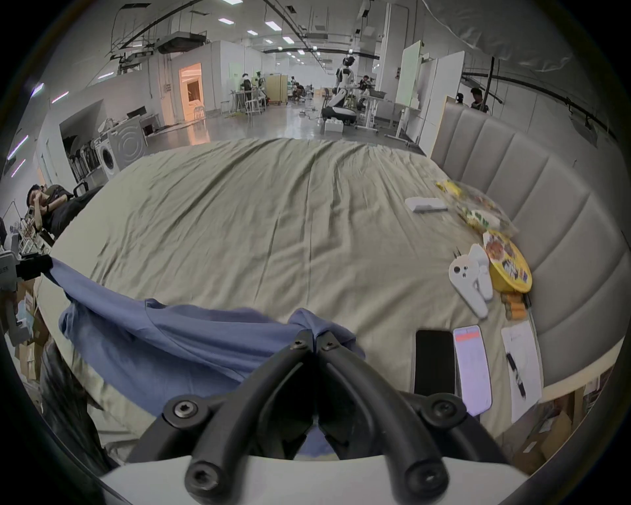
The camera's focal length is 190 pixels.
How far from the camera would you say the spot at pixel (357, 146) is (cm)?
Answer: 78.4 centimeters.
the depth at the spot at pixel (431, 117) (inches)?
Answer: 79.0 inches.
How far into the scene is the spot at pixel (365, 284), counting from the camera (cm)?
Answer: 30.4 centimeters.
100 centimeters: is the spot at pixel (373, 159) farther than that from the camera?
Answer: No.
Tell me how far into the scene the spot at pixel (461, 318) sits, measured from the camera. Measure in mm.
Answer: 261 millimeters.
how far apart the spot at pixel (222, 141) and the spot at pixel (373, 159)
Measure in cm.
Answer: 78.0 centimeters.
